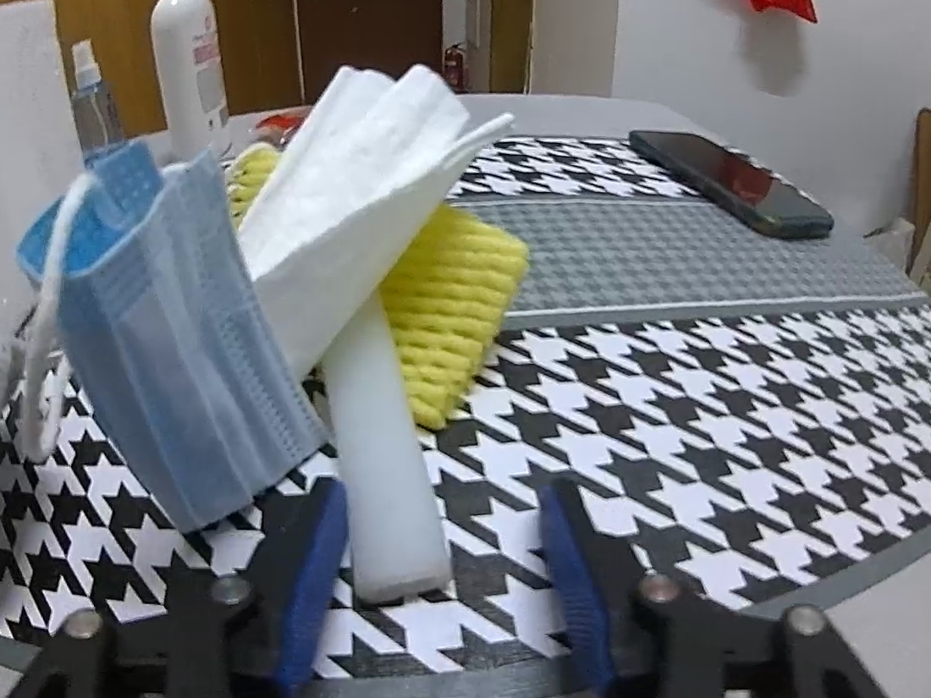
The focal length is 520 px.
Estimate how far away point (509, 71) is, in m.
2.460
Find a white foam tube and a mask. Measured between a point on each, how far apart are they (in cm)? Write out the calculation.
White foam tube: pixel (397, 535), depth ≈ 11.4 cm
Mask: pixel (171, 348), depth ≈ 9.0 cm
Difference across the image ≈ 5.9 cm
Depth difference = 11.4 − 9.0 = 2.4 cm
Distance = √(difference across the image² + depth difference²) = √(5.9² + 2.4²) = 6.4 cm
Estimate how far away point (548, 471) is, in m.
0.139
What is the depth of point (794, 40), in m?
1.035
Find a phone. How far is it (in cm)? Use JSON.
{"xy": [717, 172], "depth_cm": 30.0}
